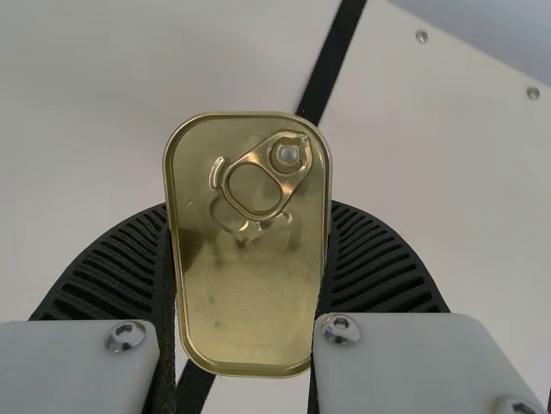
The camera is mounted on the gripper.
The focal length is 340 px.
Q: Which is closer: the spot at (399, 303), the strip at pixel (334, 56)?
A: The spot at (399, 303).
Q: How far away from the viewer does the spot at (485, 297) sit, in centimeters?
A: 30.8 centimeters.
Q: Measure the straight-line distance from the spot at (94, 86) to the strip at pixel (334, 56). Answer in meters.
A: 0.213 meters.
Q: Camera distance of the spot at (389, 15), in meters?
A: 0.339 meters.
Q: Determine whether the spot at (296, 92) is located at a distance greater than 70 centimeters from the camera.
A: Nope.
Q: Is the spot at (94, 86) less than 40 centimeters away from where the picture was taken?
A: Yep.
